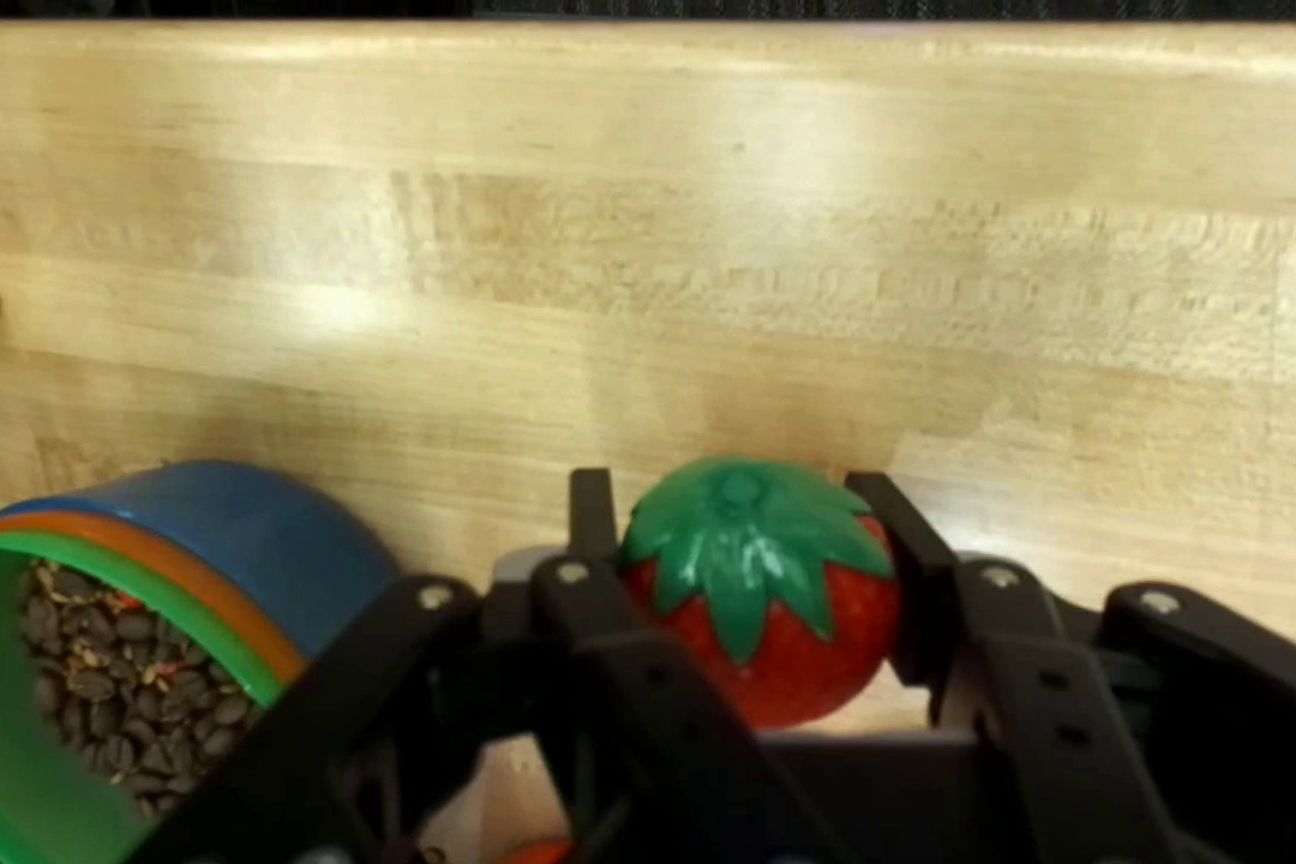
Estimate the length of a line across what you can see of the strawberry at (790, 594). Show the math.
Physical size ≈ 4.4 cm
Endpoints: (677, 469), (868, 681)
Apparent size = √((868 − 677)² + (681 − 469)²) = 285 px
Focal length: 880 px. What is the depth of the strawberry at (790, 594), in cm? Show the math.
Distance = focal length × physical size / apparent size = 880 × 4.4 / 285 = 13.6 cm
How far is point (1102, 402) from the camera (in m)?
0.15
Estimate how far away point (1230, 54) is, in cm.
12.9
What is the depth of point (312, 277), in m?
0.20
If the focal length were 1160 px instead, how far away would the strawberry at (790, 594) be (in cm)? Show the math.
Distance = focal length × physical size / apparent size = 1160 × 4.4 / 285 = 17.9 cm
